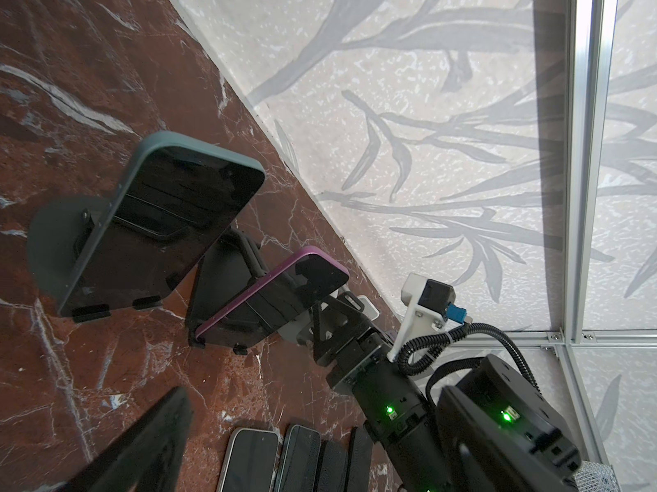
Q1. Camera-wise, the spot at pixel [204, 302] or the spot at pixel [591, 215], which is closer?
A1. The spot at pixel [204, 302] is in front.

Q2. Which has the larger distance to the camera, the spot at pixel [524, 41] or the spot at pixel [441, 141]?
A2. The spot at pixel [441, 141].

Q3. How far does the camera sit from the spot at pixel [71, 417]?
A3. That's 18.7 cm.

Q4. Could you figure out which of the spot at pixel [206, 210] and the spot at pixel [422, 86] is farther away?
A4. The spot at pixel [422, 86] is further away.

